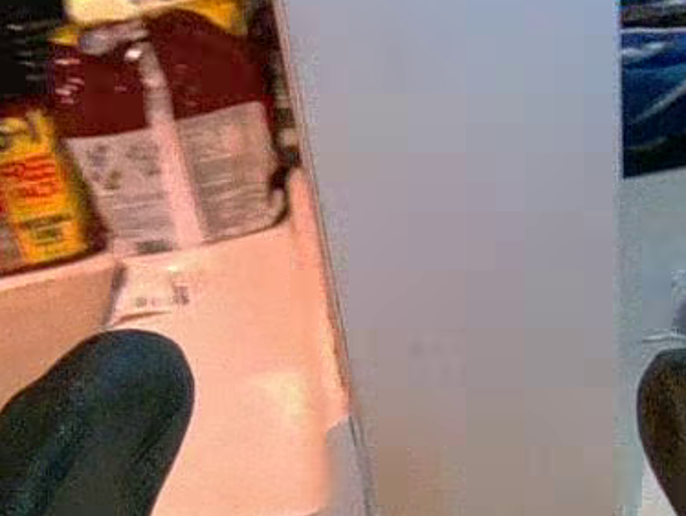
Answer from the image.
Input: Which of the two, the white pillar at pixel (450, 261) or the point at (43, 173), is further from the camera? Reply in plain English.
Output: From the camera's viewpoint, the farther of the white pillar at pixel (450, 261) and the point at (43, 173) is the point at (43, 173).
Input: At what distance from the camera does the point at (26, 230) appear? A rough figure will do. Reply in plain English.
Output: The estimated depth of the point at (26, 230) from the camera is 570 mm.
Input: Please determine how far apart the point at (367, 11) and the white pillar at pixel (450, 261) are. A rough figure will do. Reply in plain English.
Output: Straight-line distance, the point at (367, 11) to the white pillar at pixel (450, 261): 75 mm.
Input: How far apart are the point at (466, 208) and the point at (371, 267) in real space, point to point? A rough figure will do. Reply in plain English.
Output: Taking depth into account, the point at (466, 208) and the point at (371, 267) are 33 mm apart.
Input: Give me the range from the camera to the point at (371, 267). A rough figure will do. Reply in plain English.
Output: From where the picture was taken, the point at (371, 267) is about 224 mm away.
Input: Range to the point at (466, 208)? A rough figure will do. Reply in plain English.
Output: The camera is separated from the point at (466, 208) by 219 mm.
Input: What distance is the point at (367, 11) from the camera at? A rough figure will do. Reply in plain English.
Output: The point at (367, 11) appears at a camera distance of 199 mm.
